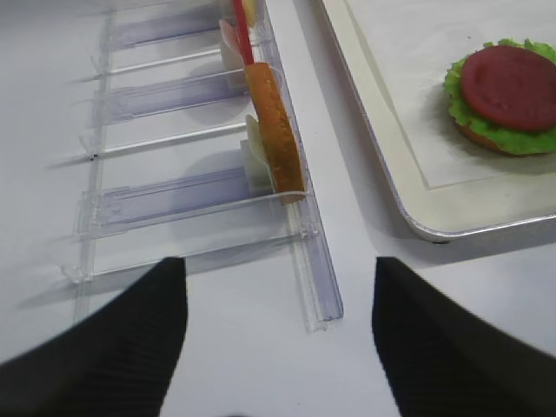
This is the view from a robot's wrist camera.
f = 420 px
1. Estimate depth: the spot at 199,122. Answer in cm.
Approx. 42.0 centimetres
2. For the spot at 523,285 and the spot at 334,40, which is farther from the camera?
The spot at 334,40
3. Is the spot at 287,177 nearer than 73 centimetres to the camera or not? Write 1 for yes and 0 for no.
1
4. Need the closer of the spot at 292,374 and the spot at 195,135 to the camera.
The spot at 292,374
